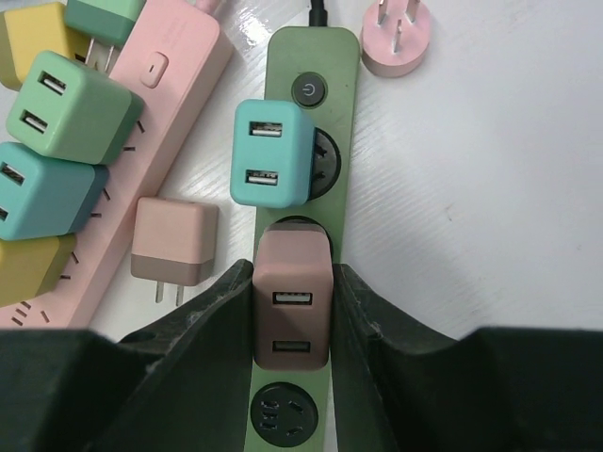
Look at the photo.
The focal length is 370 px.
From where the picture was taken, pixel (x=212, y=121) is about 216 mm away.
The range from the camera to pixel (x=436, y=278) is 207 mm.
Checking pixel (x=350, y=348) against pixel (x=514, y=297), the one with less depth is pixel (x=350, y=348).
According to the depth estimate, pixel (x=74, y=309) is 210 mm from the camera.
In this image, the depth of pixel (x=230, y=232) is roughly 221 mm.
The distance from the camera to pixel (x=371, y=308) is 93 mm.
